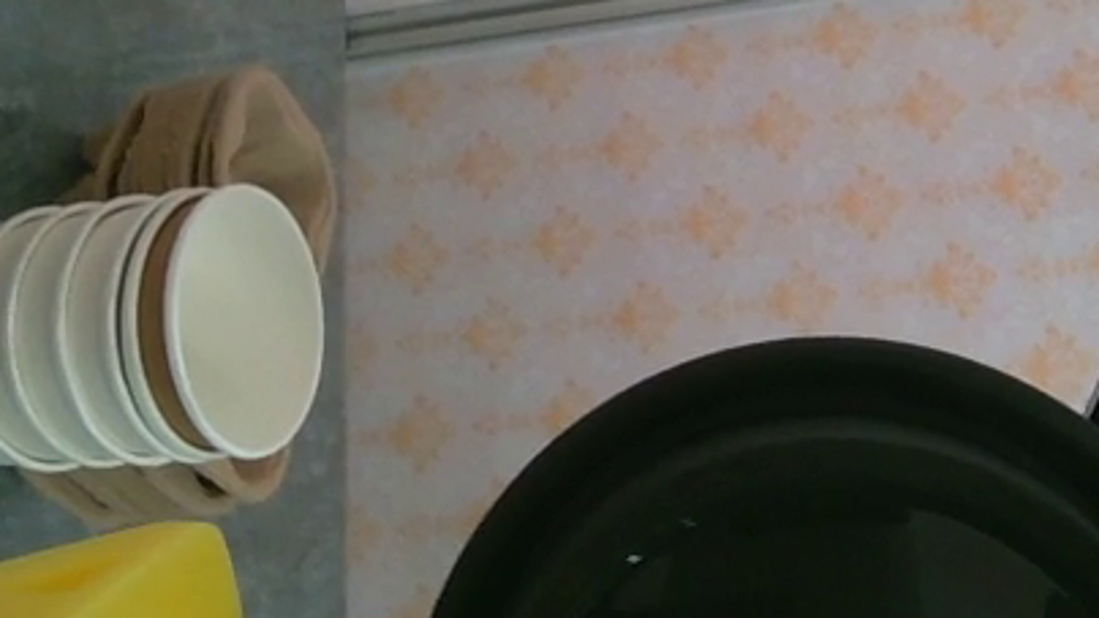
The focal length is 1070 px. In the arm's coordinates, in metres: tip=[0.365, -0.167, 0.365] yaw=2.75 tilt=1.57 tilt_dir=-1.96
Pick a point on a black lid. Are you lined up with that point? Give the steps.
Black lid: at (822, 613)
Going straight down, the gripper lands at: (699, 574)
Error right in the image ≈ 0.007 m
Error up in the image ≈ 0.001 m
Image right, in the arm's axes = (cos(yaw), sin(yaw)) = (cos(2.75), sin(2.75)) = (-0.924, 0.382)
Image up, in the arm's axes = (-sin(yaw), cos(yaw)) = (-0.382, -0.924)
Move = error right × image right + error up × image up = 0.007 × (-0.924, 0.382) + 0.001 × (-0.382, -0.924) = (-0.007, 0.002) m
Goal = tip + move = (0.365, -0.167) + (-0.007, 0.002) = (0.358, -0.165) m
Length of the move = √((-0.007)² + 0.002²) = 0.007 m
Lined up (within 0.02 m)? 0.007 < 0.02, so yes
